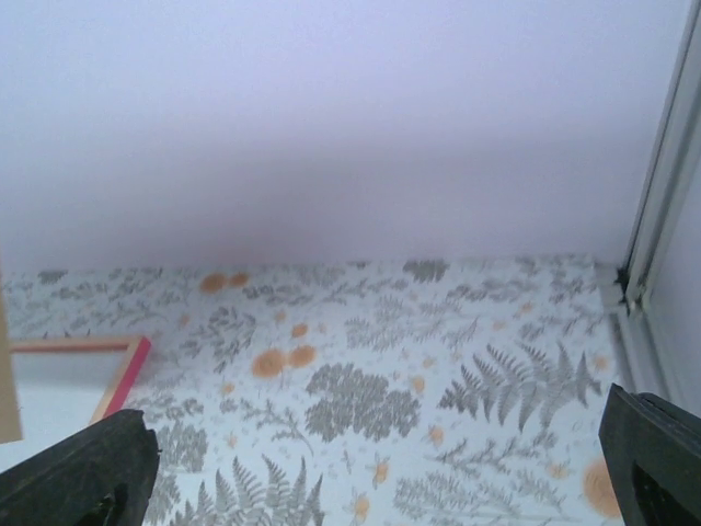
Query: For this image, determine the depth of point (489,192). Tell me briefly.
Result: The z-distance from the camera to point (489,192) is 51.7 cm.
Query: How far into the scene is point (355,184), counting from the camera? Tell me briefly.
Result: Point (355,184) has a depth from the camera of 54.3 cm.
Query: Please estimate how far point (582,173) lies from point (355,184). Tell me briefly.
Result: Point (582,173) and point (355,184) are 24.3 cm apart.
